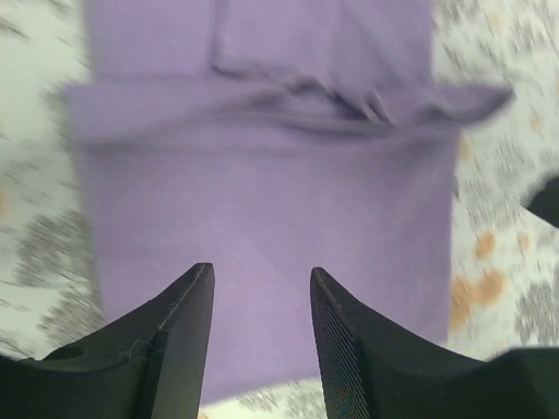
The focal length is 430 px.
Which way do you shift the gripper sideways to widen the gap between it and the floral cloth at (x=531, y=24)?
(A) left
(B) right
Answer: (A) left
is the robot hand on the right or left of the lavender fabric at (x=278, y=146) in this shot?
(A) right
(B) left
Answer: (B) left
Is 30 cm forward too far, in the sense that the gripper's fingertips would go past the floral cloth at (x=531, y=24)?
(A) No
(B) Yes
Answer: (B) Yes
